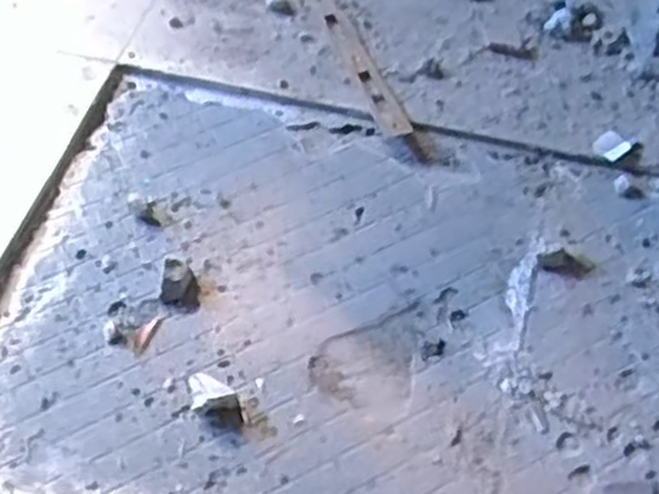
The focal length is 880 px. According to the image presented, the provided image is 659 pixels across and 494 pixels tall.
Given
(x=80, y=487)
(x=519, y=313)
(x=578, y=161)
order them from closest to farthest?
1. (x=80, y=487)
2. (x=519, y=313)
3. (x=578, y=161)

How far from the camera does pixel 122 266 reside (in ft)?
2.229

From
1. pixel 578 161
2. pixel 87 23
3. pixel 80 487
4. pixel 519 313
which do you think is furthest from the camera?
pixel 87 23

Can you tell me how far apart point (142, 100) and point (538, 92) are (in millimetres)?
347

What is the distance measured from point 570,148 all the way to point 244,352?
0.326 m

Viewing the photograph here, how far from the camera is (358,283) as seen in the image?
0.674 meters

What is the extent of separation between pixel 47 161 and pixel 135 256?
0.386 ft

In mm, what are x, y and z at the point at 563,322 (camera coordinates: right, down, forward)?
(173, 56, 656)

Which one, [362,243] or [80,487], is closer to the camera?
[80,487]

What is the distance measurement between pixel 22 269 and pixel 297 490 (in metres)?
0.278

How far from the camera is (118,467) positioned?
0.585m

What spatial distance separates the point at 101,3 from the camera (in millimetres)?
842

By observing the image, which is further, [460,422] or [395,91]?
[395,91]

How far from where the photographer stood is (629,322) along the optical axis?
0.656 metres

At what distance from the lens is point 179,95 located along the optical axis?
78.0 centimetres

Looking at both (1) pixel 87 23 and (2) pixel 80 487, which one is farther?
(1) pixel 87 23

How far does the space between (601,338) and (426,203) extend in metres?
0.172

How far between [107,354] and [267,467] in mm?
146

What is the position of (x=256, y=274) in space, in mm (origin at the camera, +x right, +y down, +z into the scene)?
(-56, 21, 676)

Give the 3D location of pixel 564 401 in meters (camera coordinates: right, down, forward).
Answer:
(0.164, 0.108, 0.617)

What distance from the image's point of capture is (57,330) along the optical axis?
2.112ft

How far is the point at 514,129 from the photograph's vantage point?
754 millimetres

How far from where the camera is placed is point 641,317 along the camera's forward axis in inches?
25.86
